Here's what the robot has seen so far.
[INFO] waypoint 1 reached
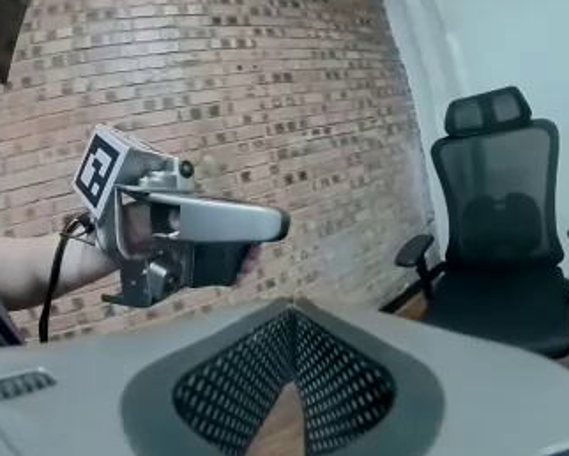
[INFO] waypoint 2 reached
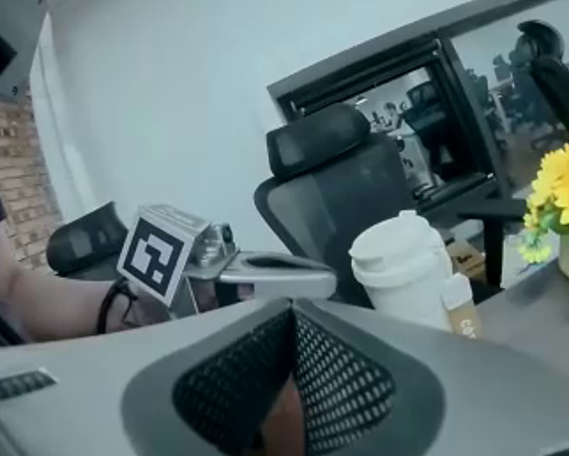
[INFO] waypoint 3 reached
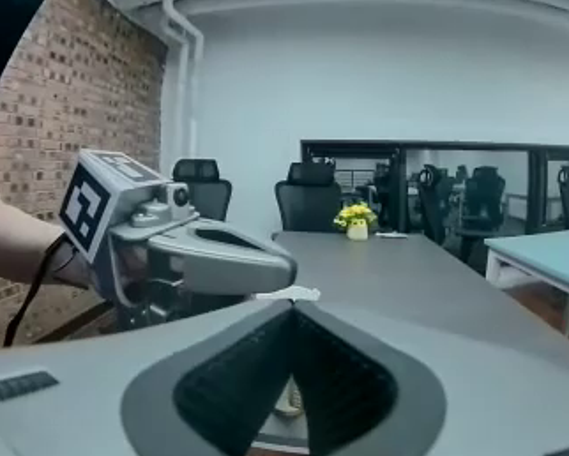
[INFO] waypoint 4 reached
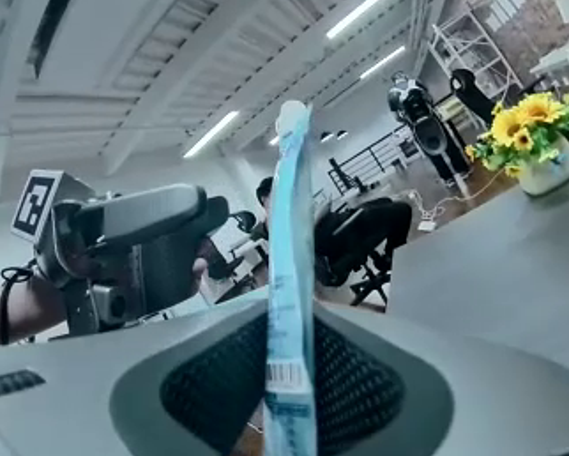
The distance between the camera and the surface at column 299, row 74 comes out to 178 in.
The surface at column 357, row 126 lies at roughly 197 in from the camera.
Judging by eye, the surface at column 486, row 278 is 13 in from the camera.
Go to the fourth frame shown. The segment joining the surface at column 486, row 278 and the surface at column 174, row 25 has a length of 110 in.
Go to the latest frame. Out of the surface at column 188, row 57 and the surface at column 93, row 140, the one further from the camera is the surface at column 93, row 140.
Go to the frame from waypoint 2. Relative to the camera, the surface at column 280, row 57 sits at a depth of 36 in.
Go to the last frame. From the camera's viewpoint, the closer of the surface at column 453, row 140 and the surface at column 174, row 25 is the surface at column 174, row 25.
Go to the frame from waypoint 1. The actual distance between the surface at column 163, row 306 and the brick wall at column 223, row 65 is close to 39 in.
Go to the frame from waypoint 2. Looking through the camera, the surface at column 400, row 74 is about 44 in away.
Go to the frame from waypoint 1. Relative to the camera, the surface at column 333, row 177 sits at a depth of 50 in.
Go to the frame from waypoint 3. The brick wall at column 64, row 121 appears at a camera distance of 50 in.
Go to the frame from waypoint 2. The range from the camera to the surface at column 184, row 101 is 40 in.
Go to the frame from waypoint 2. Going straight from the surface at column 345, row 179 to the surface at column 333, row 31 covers 25 in.
